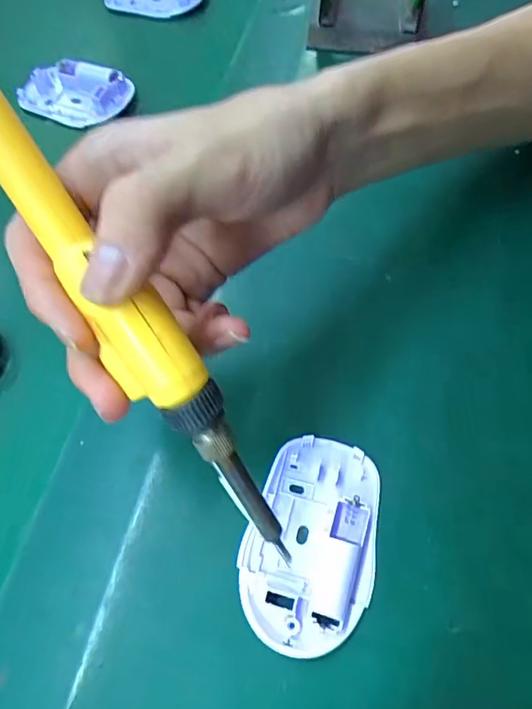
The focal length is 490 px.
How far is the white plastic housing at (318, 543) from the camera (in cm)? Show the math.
Opposite edges: (340, 442), (285, 656)
Actual size: about 10.7 cm
Size in the image = sqrt((340 - 285)^2 + (656 - 442)^2) = 221 px
Distance = focal length * actual size / size in the image = 490 * 10.7 / 221 = 23.7 cm
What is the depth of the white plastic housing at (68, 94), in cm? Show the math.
Opposite edges: (26, 81), (127, 107)
Actual size: about 8.2 cm
Size in the image = sqrt((127 - 26)^2 + (107 - 81)^2) = 104 px
Distance = focal length * actual size / size in the image = 490 * 8.2 / 104 = 38.6 cm
